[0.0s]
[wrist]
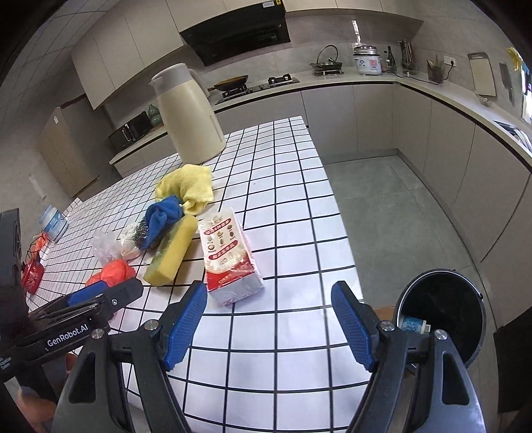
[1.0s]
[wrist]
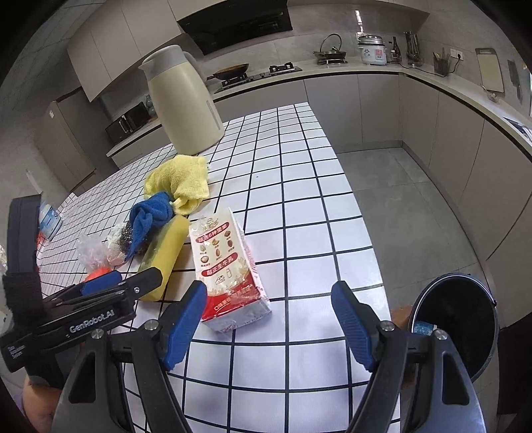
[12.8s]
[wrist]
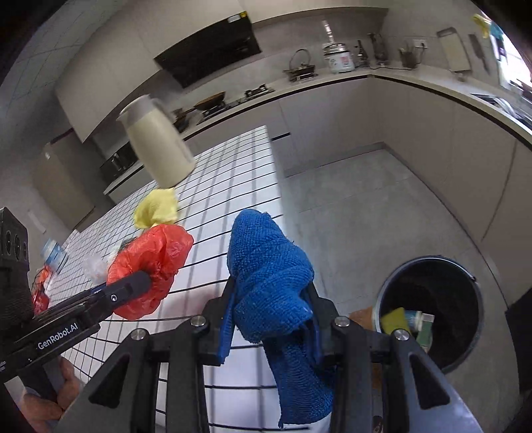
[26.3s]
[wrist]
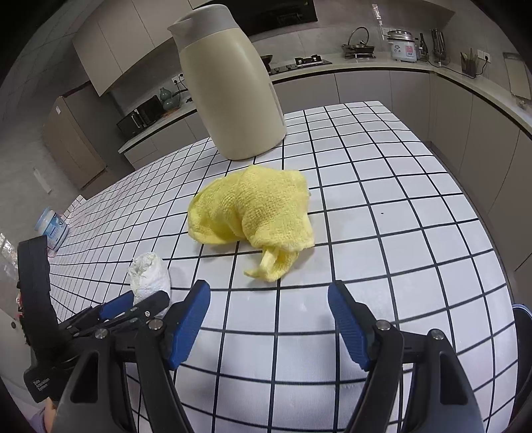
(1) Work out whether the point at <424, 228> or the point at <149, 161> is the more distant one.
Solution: point at <149, 161>
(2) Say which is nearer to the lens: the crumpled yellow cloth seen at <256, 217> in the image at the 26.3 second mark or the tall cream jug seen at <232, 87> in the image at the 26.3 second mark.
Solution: crumpled yellow cloth
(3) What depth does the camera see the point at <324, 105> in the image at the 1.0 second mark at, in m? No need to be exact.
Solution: 1.38
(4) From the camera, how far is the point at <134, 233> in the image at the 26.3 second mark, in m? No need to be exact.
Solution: 0.30
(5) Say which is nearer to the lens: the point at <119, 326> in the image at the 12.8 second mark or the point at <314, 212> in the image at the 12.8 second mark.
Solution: point at <119, 326> in the image at the 12.8 second mark
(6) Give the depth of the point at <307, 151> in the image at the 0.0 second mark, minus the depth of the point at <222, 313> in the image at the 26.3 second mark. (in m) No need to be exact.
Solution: 0.21
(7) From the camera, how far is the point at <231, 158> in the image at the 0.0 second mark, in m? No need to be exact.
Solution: 0.44
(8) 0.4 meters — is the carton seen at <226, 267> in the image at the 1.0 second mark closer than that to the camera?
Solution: Yes.
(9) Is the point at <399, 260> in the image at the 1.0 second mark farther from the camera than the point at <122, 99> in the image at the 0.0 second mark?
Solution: No.
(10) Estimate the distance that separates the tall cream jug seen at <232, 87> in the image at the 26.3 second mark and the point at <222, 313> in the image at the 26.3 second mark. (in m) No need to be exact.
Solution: 0.27
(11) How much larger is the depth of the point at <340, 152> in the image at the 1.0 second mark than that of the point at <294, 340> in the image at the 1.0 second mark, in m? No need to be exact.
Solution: 1.59
